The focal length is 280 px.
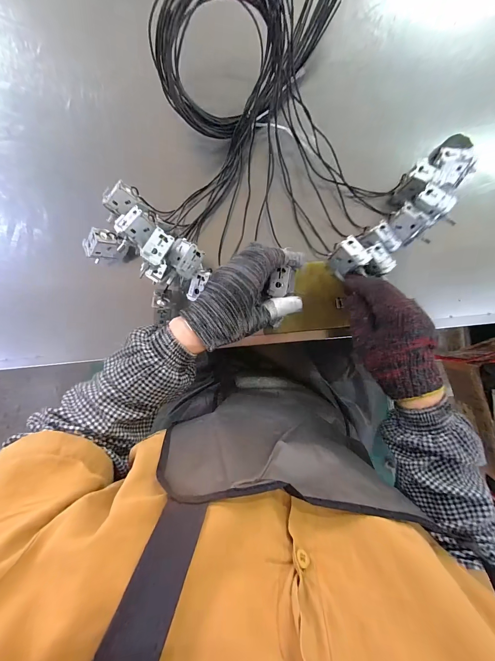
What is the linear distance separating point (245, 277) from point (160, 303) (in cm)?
13.2

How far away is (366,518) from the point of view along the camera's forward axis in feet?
0.682

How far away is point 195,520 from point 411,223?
0.377m

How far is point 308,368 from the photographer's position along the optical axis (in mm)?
473

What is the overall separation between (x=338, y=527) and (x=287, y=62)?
1.583 feet

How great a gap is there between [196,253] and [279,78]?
0.240 meters

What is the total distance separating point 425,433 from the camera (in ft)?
0.938

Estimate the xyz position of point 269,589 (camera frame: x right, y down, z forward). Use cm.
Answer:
(1.3, 16.2, 17.4)

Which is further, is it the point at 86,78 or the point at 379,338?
the point at 86,78

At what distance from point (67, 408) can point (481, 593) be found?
37.0cm

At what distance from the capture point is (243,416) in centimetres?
28.1

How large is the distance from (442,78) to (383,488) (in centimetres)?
52.2

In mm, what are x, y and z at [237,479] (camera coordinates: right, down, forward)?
(-7, 110, 205)

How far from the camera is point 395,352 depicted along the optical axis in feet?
0.959

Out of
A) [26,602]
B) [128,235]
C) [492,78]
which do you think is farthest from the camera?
[492,78]

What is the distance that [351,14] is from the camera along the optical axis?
0.370 m

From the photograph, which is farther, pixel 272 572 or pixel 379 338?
pixel 379 338

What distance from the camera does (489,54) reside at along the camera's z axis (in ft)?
1.211

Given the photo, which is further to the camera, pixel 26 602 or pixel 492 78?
pixel 492 78

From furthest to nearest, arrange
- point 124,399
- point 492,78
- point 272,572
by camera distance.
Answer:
point 492,78, point 124,399, point 272,572

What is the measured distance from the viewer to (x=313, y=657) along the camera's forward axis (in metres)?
0.141

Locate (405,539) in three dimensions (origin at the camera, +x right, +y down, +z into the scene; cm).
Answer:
(11.2, 14.9, 19.8)

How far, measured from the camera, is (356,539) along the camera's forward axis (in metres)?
0.200
